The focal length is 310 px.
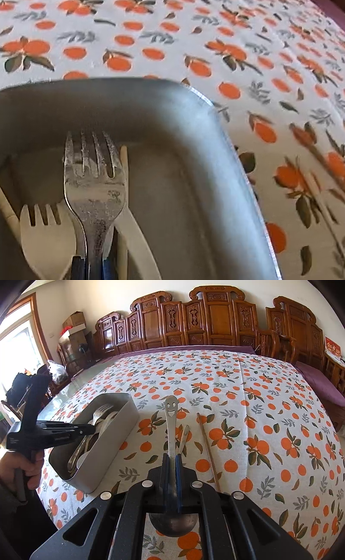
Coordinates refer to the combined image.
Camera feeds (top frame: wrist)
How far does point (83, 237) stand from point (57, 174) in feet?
0.206

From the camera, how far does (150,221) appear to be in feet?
0.546

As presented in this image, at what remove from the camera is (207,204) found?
172 millimetres

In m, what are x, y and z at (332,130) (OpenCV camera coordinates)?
(0.169, -0.016, 0.288)

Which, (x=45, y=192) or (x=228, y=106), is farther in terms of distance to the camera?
(x=228, y=106)

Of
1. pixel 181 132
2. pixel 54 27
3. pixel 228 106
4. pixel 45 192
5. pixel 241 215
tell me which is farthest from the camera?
pixel 54 27

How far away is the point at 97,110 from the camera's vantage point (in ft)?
0.546

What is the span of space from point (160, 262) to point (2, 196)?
0.089 meters

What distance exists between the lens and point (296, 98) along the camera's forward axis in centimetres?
30.3

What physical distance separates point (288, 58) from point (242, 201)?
0.944ft

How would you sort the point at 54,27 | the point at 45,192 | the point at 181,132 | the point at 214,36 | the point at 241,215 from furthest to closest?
1. the point at 214,36
2. the point at 54,27
3. the point at 181,132
4. the point at 45,192
5. the point at 241,215

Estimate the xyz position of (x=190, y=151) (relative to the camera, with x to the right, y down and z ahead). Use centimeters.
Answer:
(1.1, 0.7, 18.6)

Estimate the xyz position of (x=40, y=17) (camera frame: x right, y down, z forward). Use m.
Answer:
(-0.131, -0.136, 0.286)

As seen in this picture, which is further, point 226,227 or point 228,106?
point 228,106

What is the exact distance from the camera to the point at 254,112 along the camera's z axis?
0.263 m

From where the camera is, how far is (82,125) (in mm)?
171

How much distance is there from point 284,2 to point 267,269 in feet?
1.899

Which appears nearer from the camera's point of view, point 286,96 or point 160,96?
point 160,96

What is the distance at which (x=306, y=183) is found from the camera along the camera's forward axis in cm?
22.6

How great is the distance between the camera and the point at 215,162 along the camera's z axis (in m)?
0.159

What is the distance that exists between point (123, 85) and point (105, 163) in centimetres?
4.6

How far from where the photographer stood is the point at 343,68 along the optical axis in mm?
416

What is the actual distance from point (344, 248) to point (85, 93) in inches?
8.32
